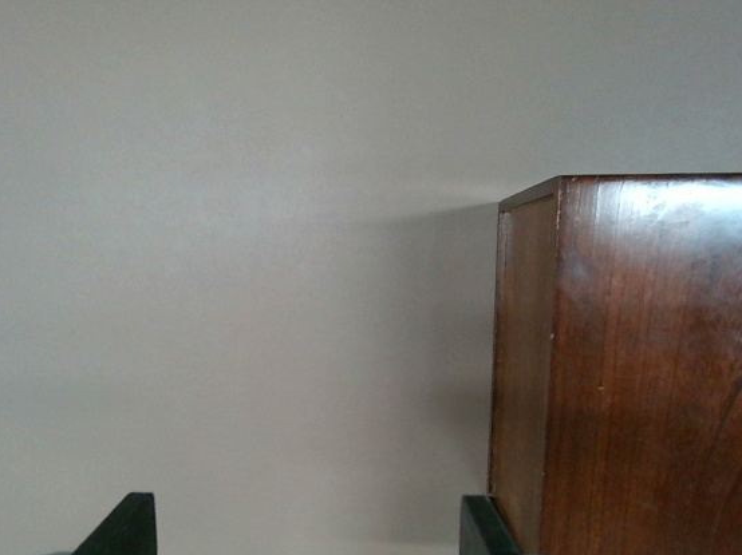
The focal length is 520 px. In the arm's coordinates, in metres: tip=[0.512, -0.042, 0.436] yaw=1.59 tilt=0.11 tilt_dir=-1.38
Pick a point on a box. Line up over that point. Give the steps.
Box: at (638, 388)
Where the gripper would land: (371, 339)
Offset right in the picture ~ 0.203 m
Offset up in the picture ~ -0.010 m
Picture right, in the arm's axes = (cos(yaw), sin(yaw)) = (cos(1.59), sin(1.59)) = (-0.019, 1.000)
Picture up, in the arm's axes = (-sin(yaw), cos(yaw)) = (-1.000, -0.019)
Move = offset right * picture right + offset up * picture up = 0.203 * (-0.019, 1.000) + (-0.010) * (-1.000, -0.019) = (0.006, 0.203) m
Target = tip + move = (0.512, -0.042) + (0.006, 0.203) = (0.518, 0.161) m
Distance to move = sqrt(0.006**2 + 0.203**2) = 0.203 m
Lined up to begin with (within 0.02 m)? 0.203 >= 0.02, so no
